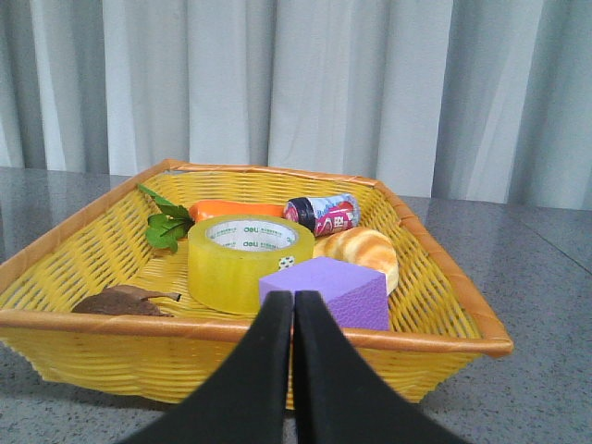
Between the spot at pixel (510, 132) and the spot at pixel (536, 363), the greater distance from the camera belongs to the spot at pixel (510, 132).
Between the spot at pixel (115, 359) and the spot at pixel (539, 369), the one that lies farther from the camera is the spot at pixel (539, 369).
The spot at pixel (541, 63) lies at roughly 0.68 metres from the camera.
The z-distance from the camera to the spot at pixel (168, 215) is 0.46 metres.
The camera is separated from the spot at pixel (461, 395) by 0.30 metres.
Going straight from the spot at pixel (539, 369) to the spot at pixel (168, 215) covers 0.35 metres.
